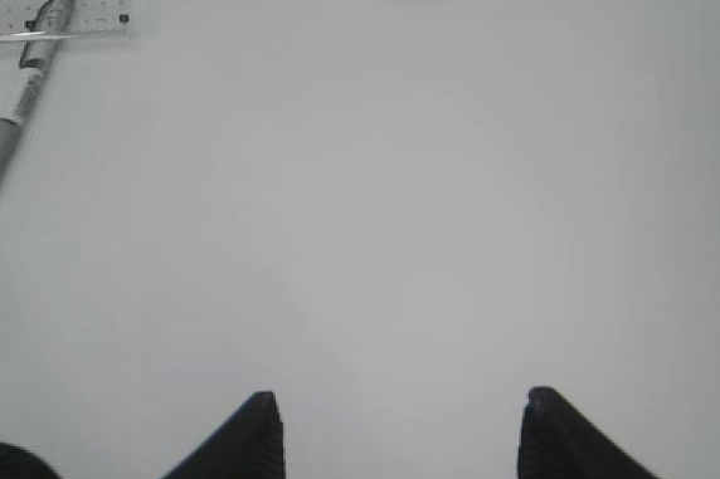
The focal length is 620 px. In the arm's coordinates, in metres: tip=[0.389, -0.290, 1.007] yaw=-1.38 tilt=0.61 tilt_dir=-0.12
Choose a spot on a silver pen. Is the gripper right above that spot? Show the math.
Silver pen: pixel (32, 62)
Going straight down, the gripper lands at: (305, 385)
Error right in the picture ≈ -0.152 m
Error up in the picture ≈ 0.180 m
Picture right, in the arm's axes = (cos(yaw), sin(yaw)) = (cos(-1.38), sin(-1.38)) = (0.190, -0.982)
Picture up, in the arm's axes = (-sin(yaw), cos(yaw)) = (0.982, 0.190)
Move = error right × picture right + error up × picture up = -0.152 × (0.190, -0.982) + 0.180 × (0.982, 0.190) = (0.148, 0.183) m
Target = tip + move = (0.389, -0.290) + (0.148, 0.183) = (0.537, -0.107) m
Distance to move = √(0.148² + 0.183²) = 0.235 m
Lined up (within 0.02 m)? 0.235 ≥ 0.02, so no
